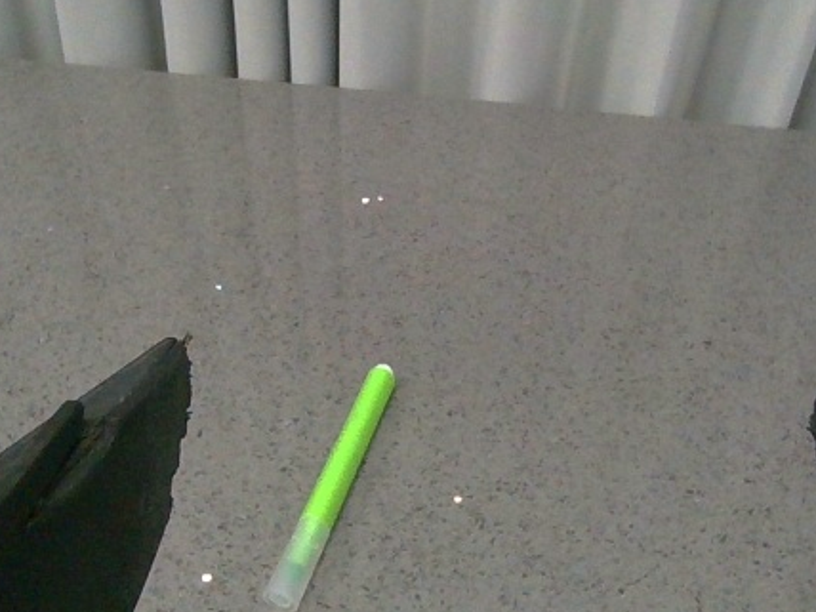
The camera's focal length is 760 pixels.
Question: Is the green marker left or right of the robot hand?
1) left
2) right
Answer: 1)

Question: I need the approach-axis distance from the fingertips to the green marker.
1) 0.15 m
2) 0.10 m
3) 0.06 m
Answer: 1)

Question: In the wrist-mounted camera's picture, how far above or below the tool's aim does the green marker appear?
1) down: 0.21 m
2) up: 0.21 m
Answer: 1)

